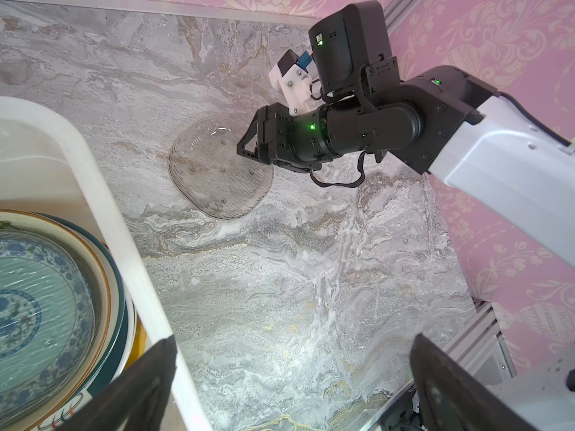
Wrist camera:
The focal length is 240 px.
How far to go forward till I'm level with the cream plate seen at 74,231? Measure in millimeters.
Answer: 142mm
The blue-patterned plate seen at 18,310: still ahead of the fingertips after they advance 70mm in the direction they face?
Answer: Yes
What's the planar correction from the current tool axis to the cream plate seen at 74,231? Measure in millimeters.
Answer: Left: 209mm, down: 33mm
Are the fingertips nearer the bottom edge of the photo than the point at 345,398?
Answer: No
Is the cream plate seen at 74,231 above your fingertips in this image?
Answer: Yes
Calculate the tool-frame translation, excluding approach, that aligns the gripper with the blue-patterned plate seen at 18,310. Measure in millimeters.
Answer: Left: 245mm, down: 84mm
